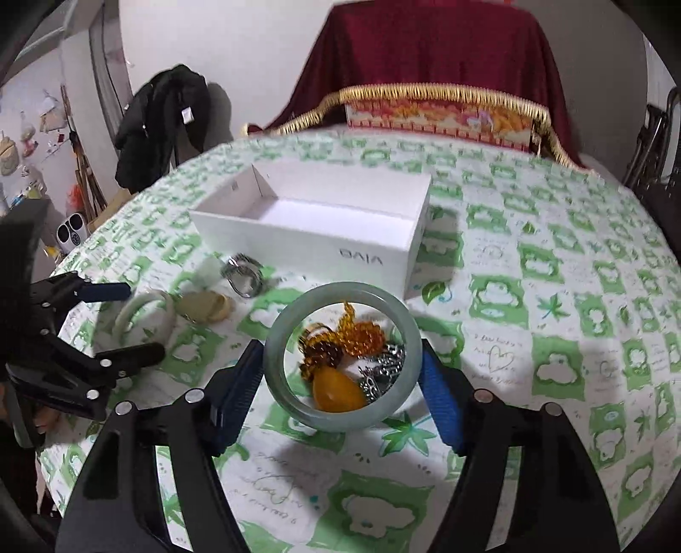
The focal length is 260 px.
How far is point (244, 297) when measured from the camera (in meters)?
0.182

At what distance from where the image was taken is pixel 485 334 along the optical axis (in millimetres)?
139

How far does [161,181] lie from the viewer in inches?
16.84

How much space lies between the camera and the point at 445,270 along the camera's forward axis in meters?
0.180

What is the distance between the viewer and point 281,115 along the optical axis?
53.3 cm

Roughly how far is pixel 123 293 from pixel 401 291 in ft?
0.824

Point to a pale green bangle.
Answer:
(341, 357)

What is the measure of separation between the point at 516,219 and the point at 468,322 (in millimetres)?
143

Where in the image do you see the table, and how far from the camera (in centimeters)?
(553, 298), 14.4 centimeters

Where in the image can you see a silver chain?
(383, 370)

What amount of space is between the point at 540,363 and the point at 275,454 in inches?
6.19

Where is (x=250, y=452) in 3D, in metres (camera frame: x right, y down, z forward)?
(-0.044, 0.087, 0.105)

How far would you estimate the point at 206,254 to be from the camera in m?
0.222

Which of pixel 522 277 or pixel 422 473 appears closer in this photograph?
pixel 422 473

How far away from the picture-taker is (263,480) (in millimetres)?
93

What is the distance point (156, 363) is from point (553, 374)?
10.18 inches

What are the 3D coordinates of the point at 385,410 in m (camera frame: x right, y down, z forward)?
(0.019, 0.054, 0.096)

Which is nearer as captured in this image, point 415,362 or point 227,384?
point 227,384

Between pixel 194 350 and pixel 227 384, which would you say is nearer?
pixel 227 384

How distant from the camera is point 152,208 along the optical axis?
0.333 meters
